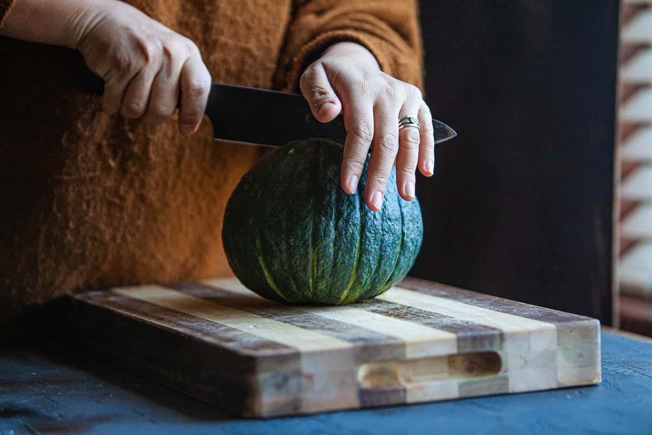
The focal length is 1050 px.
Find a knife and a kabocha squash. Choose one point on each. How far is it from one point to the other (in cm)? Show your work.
Knife: pixel (260, 113), depth: about 93.1 cm
Kabocha squash: pixel (315, 229), depth: about 84.9 cm
Offset across the image: about 11.3 cm
Depth offset = 93.1 - 84.9 = 8.2 cm
Distance = sqrt(offset across the image^2 + depth offset^2) = sqrt(11.3^2 + 8.2^2) = 14.0 cm
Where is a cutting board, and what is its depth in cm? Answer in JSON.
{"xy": [336, 344], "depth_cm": 75.2}
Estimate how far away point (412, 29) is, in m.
1.125
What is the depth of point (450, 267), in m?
1.230
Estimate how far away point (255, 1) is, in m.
1.045
